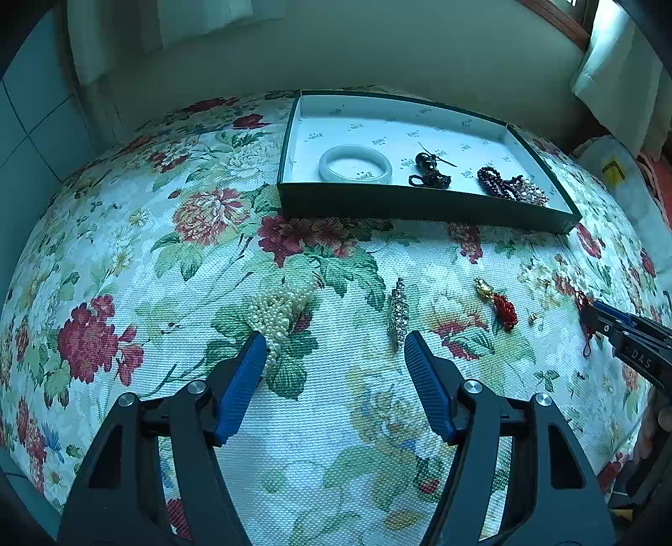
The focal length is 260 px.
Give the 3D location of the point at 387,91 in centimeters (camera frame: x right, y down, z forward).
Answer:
(9.7, -33.7, 39.4)

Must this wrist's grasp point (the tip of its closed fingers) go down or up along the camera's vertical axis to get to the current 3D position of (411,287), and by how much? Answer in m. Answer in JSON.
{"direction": "up", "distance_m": 0.023}

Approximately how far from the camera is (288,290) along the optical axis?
152mm

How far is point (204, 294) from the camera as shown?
0.161 m

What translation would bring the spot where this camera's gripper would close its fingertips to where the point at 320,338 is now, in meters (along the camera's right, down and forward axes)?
(-0.009, 0.005, 0.021)

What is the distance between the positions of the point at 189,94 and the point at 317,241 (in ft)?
1.656

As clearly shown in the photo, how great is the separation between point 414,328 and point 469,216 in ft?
0.385

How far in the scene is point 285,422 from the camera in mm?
123

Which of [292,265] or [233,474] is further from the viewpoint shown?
[292,265]

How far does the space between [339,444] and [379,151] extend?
269mm

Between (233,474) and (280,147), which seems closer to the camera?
(233,474)

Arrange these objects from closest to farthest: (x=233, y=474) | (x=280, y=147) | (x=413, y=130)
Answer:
(x=233, y=474) → (x=280, y=147) → (x=413, y=130)

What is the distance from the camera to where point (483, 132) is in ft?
1.047

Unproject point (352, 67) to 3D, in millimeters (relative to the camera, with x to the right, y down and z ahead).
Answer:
(35, -421, 414)

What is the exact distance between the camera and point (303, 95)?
0.932 feet

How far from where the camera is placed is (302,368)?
141 millimetres

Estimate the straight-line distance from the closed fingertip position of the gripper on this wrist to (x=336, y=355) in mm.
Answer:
22

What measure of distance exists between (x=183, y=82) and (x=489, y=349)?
0.663 meters

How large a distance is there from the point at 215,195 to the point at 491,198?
24.1cm

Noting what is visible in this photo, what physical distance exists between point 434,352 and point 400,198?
0.367 feet

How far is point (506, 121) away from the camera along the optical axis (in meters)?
0.502

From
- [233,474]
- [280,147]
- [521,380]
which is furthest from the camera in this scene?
[280,147]

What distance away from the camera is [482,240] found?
0.202 m

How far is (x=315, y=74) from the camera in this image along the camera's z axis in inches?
16.34

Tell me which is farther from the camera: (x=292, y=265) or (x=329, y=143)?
(x=329, y=143)

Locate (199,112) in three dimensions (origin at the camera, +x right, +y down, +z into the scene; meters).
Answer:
(-0.252, -0.293, 0.365)

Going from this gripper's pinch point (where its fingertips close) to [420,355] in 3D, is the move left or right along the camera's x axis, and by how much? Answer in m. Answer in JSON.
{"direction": "right", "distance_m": 0.034}
